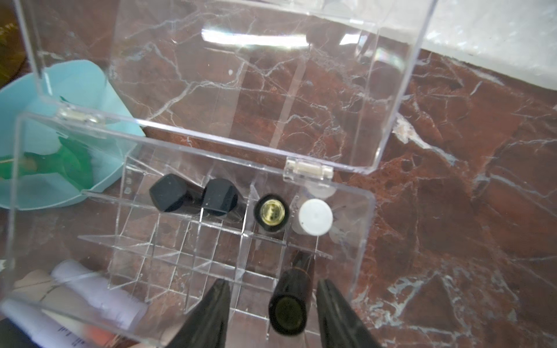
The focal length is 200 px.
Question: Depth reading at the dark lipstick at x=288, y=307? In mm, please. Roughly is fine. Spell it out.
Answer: ninety-one millimetres

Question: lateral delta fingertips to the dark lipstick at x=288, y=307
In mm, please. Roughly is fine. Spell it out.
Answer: right: seven millimetres

